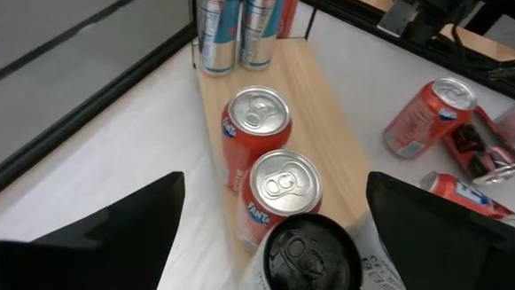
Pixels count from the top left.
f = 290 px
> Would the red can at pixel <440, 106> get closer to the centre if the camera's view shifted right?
Yes
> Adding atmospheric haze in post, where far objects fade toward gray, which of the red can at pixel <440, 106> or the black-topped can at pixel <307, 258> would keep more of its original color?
The black-topped can
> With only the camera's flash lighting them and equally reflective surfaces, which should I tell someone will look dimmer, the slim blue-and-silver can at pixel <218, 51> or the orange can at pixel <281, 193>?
The slim blue-and-silver can
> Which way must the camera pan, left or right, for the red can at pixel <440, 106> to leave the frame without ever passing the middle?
Left
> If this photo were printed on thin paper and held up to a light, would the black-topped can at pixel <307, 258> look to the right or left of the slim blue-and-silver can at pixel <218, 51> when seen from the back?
Left
